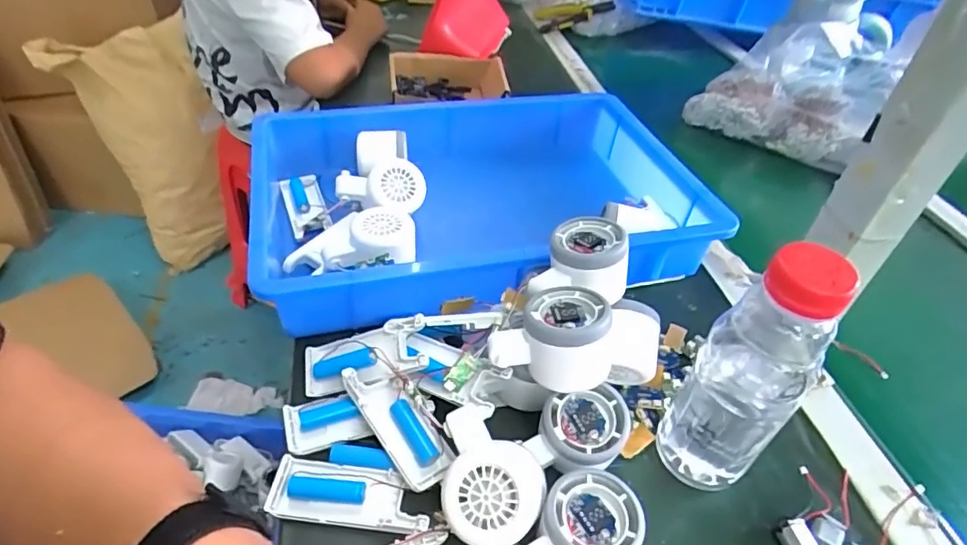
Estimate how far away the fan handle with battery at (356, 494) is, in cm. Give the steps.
Edge pixels: (268, 492), (430, 518)
Real span ≈ 10.9 cm
Apparent span = sqrt((430 - 268)^2 + (518 - 492)^2) = 164 px
Focal length ≈ 550 px
Depth = focal length * real span / apparent span = 550 * 10.9 / 164 = 36.6 cm
